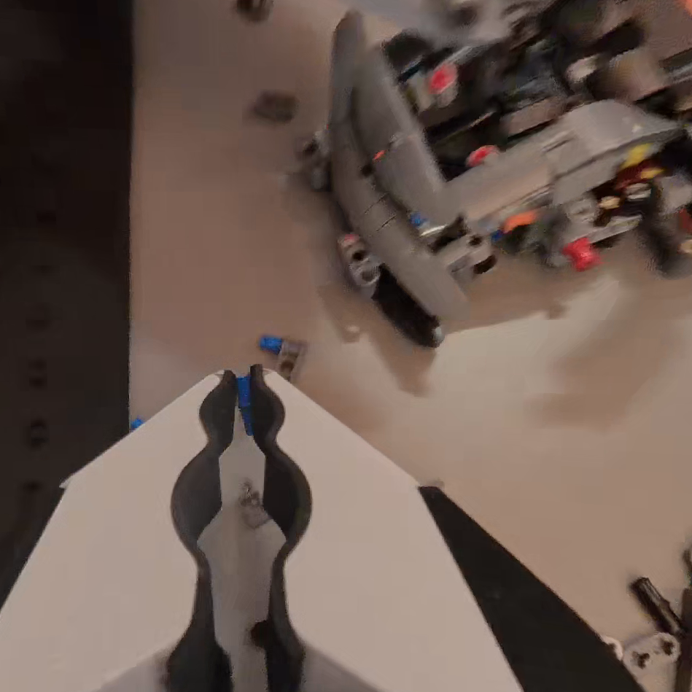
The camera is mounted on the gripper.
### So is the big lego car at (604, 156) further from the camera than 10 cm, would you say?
yes

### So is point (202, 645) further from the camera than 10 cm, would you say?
no

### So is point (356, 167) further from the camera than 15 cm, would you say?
yes

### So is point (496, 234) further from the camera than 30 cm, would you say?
no

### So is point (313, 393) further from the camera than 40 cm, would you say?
no

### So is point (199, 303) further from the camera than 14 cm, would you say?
yes

